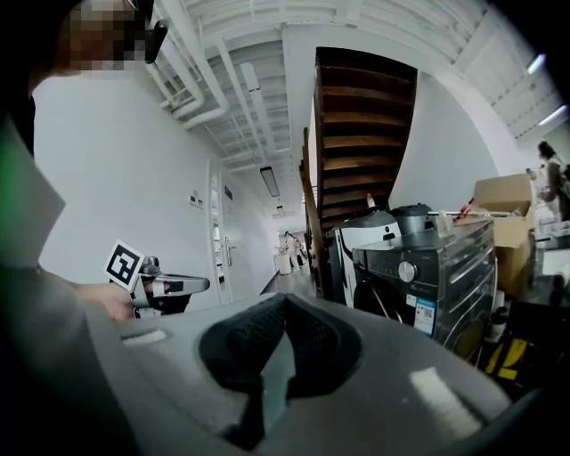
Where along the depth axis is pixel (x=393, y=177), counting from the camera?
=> Around 170.6 cm
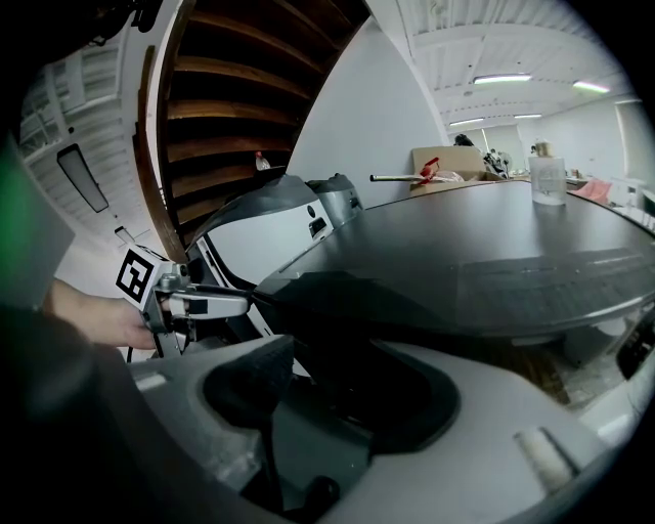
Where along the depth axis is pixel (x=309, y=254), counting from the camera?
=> Around 23.9 cm
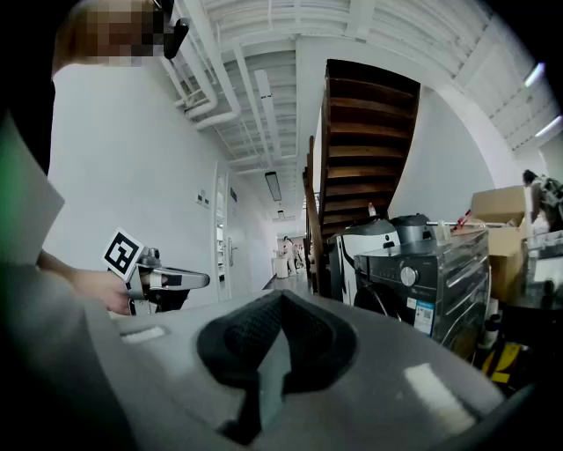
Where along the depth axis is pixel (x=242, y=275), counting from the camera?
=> Around 196.6 cm
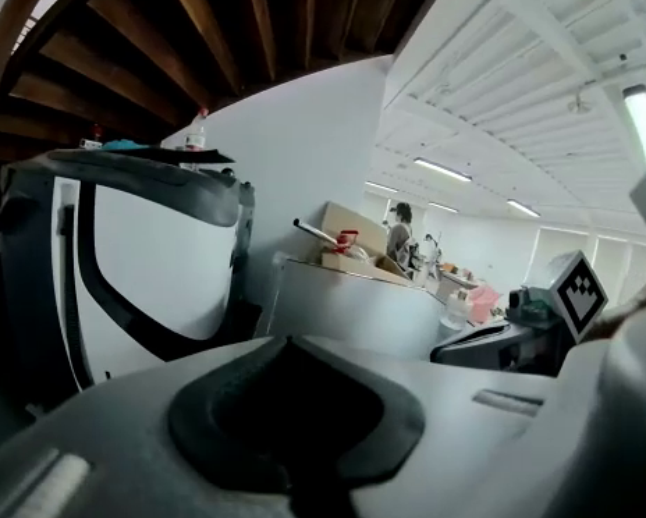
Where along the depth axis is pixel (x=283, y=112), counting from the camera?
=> Around 136.5 cm
